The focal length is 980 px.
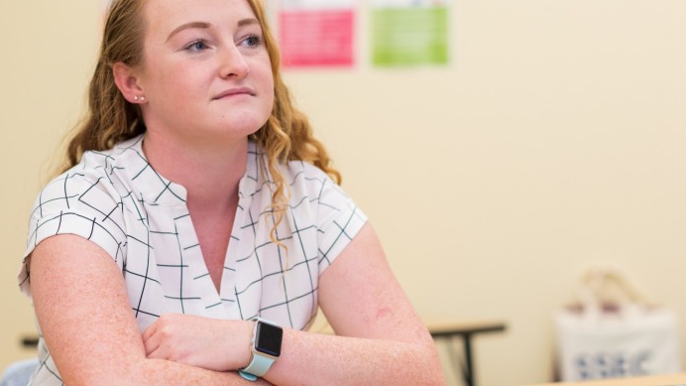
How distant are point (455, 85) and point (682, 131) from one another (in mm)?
851

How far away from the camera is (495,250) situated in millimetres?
3639

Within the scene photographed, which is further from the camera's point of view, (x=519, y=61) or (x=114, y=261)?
(x=519, y=61)

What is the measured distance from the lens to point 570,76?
3600 mm

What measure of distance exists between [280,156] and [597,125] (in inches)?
86.8

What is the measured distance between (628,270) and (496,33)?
100 cm

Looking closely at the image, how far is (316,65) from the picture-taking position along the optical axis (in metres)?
3.71

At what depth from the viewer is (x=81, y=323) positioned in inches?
48.5

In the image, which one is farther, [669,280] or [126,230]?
[669,280]

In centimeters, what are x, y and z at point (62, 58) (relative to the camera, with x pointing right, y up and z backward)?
(-109, 52, -382)

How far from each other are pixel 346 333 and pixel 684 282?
241cm

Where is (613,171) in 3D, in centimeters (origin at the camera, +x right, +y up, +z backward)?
(100, 8, -359)

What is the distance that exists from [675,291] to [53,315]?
2816 mm

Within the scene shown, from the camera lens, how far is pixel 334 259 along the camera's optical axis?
1544 millimetres

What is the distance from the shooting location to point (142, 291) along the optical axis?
1.45m

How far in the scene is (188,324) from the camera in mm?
1233

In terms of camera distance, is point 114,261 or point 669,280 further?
point 669,280

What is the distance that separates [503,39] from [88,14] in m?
1.59

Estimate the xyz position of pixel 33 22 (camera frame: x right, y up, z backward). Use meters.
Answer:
(-1.21, 0.66, -3.84)

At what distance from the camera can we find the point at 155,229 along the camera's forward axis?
1488mm

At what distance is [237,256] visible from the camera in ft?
5.02
